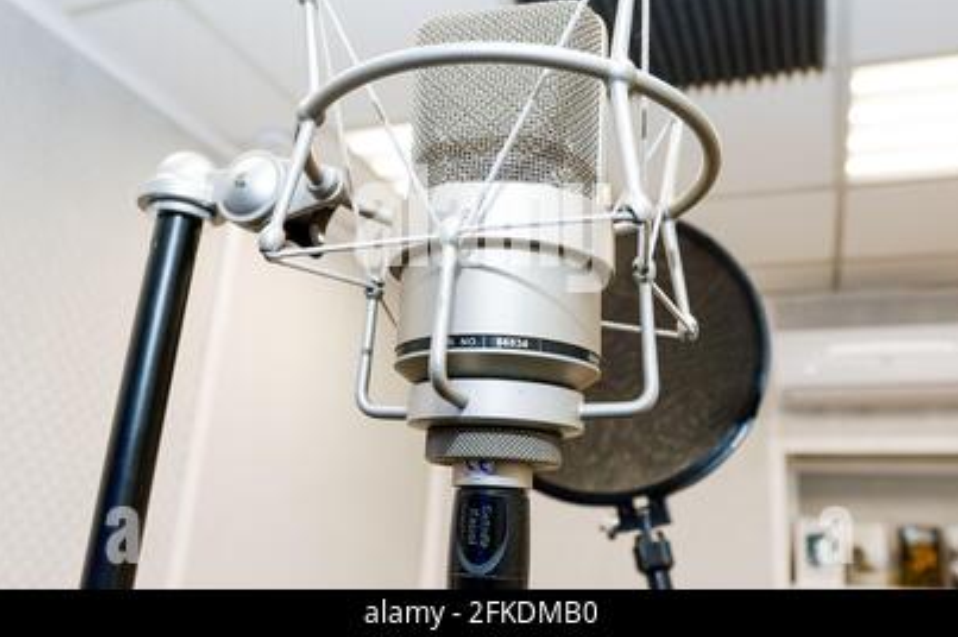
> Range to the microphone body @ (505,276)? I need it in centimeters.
Around 38.9 cm.
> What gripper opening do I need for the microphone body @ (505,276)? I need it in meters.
Around 0.066 m across.
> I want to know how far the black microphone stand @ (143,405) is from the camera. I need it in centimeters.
Its depth is about 43.6 cm.
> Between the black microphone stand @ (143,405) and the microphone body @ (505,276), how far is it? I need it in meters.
It comes to 0.140 m.
